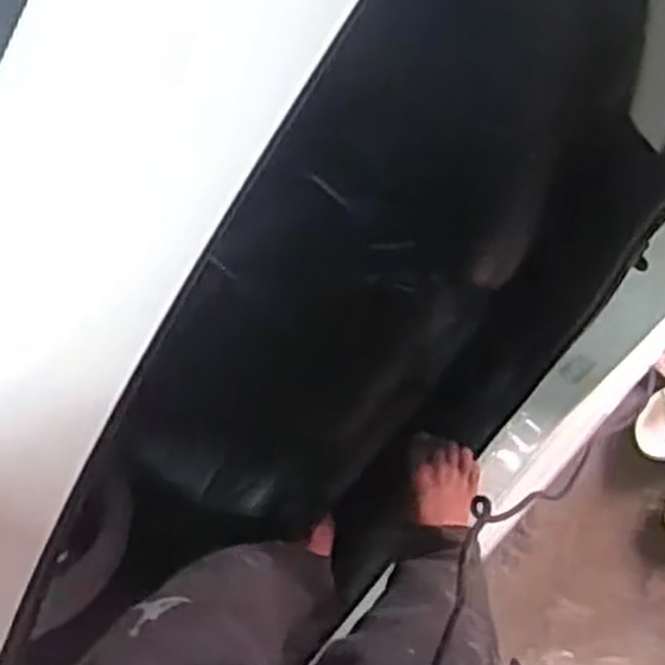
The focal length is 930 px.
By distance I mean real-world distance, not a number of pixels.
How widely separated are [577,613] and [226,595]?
2.818 ft

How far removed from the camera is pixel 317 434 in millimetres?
1166

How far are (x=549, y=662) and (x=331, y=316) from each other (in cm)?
74.3

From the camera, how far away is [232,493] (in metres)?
1.13

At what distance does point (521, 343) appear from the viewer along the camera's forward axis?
3.642 feet

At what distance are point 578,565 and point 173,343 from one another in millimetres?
734

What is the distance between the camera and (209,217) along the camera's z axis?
0.33m

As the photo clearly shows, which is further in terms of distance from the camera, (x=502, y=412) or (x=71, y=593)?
(x=502, y=412)

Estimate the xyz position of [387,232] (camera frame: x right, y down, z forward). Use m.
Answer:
(0.067, -0.109, 1.088)

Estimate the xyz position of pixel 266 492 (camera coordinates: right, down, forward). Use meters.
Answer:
(-0.077, 0.195, 1.136)

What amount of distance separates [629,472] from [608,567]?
167 mm

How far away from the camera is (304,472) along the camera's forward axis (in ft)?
3.81

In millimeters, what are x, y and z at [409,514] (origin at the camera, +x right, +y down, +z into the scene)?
(101, 241, 1213)

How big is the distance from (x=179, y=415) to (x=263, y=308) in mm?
173

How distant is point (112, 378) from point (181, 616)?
1.403 feet

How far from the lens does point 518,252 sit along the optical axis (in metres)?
0.91

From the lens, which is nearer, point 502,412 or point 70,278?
point 70,278

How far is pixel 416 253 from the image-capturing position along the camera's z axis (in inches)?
42.25

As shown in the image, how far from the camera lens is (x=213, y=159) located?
32.5 cm

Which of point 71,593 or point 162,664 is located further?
point 71,593

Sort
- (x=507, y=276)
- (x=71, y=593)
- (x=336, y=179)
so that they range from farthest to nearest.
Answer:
(x=336, y=179), (x=507, y=276), (x=71, y=593)

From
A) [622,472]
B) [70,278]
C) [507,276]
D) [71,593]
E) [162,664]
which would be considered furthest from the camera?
[622,472]

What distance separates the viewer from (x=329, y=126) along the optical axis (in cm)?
108.9
